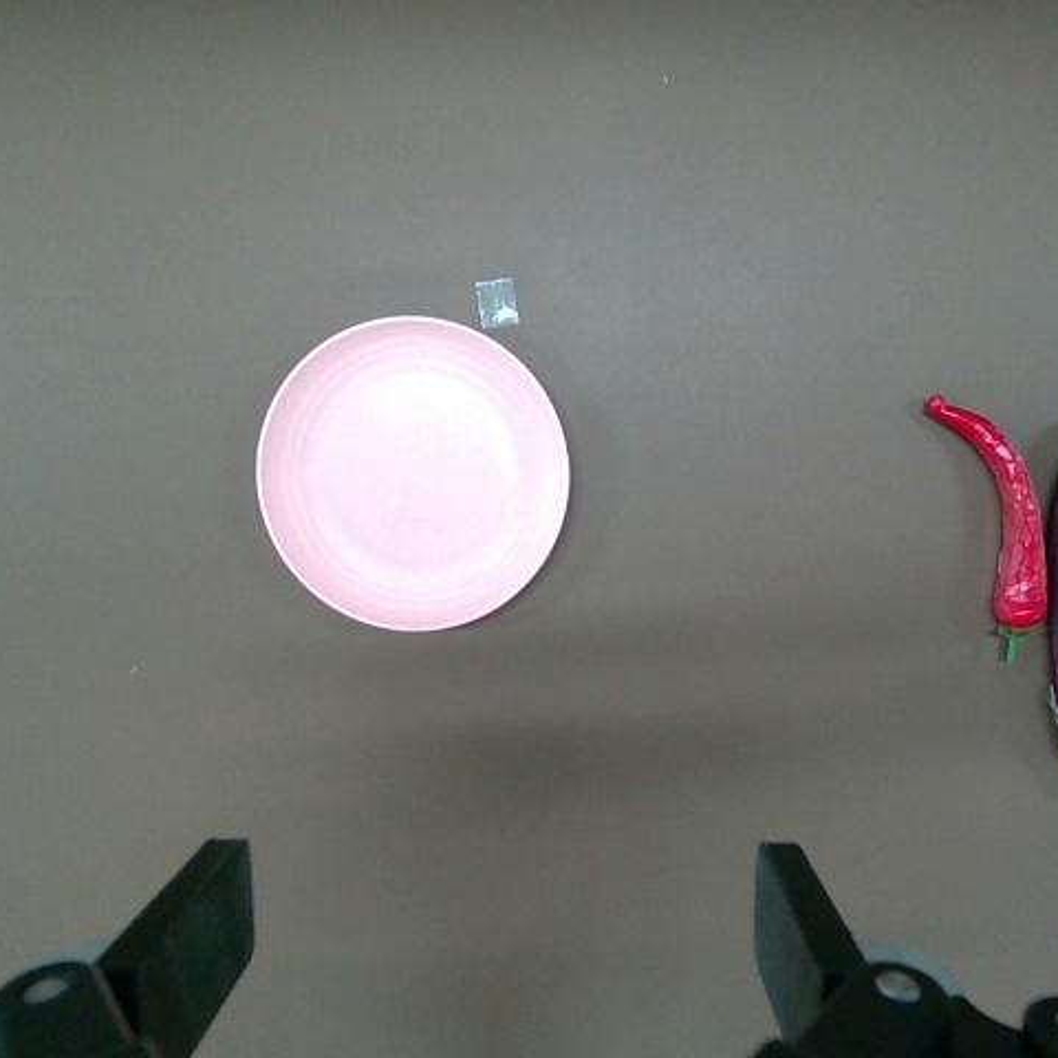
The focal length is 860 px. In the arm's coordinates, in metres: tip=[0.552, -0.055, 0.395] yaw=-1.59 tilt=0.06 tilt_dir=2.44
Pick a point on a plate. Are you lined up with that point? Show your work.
Plate: pixel (413, 446)
Spot straight below the gripper: (567, 551)
Offset right in the picture ≈ -0.098 m
Offset up in the picture ≈ 0.070 m
Picture right, in the arm's axes = (cos(yaw), sin(yaw)) = (cos(-1.59), sin(-1.59)) = (-0.019, -1.000)
Picture up, in the arm's axes = (-sin(yaw), cos(yaw)) = (1.000, -0.019)
Move = offset right × picture right + offset up × picture up = -0.098 × (-0.019, -1.000) + 0.070 × (1.000, -0.019) = (0.072, 0.097) m
New position = tip + move = (0.552, -0.055) + (0.072, 0.097) = (0.624, 0.042) m
Distance to move = √(0.072² + 0.097²) = 0.121 m
Lined up (within 0.02 m)? 0.121 ≥ 0.02, so no
